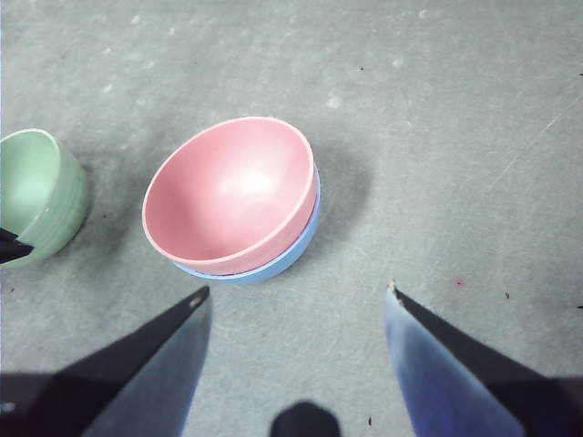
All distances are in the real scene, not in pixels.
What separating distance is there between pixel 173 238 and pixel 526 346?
292mm

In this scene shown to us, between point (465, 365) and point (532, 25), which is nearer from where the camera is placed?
point (465, 365)

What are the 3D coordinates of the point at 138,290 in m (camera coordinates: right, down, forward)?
(-0.158, 0.073, 0.407)

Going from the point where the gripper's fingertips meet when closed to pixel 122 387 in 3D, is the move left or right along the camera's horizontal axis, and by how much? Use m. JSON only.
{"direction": "left", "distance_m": 0.032}

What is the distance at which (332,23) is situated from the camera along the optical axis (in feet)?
1.749

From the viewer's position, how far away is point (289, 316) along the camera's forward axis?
1.195 feet

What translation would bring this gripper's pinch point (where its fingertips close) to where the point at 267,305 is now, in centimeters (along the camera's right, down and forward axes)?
(-2.8, 5.4, 23.9)

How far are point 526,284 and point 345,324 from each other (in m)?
0.149

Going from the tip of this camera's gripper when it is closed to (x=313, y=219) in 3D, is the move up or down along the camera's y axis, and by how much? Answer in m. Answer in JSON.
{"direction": "up", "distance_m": 0.024}

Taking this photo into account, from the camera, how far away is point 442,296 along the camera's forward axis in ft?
1.129

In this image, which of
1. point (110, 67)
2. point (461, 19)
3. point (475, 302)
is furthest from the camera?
point (110, 67)

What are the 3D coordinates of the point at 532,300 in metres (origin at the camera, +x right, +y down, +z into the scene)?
(0.185, 0.066, 0.327)

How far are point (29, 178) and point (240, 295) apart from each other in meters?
0.283

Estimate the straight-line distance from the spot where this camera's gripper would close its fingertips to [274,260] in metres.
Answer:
0.179

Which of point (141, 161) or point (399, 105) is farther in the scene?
point (141, 161)

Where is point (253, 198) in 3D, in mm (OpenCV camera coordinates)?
(-46, -19, 415)

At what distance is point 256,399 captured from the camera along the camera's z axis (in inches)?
13.31

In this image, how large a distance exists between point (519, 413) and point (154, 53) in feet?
2.045

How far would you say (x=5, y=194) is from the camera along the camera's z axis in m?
0.455

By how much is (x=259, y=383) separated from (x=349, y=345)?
0.082m

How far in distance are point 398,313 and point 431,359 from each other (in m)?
0.020

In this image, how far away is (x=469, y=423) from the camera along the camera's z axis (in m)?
0.082

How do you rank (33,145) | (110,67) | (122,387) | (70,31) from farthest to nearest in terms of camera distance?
1. (70,31)
2. (110,67)
3. (33,145)
4. (122,387)

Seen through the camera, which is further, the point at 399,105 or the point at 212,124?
the point at 212,124

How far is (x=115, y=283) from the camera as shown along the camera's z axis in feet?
1.365

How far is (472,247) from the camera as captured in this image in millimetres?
357

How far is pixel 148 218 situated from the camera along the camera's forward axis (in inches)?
13.17
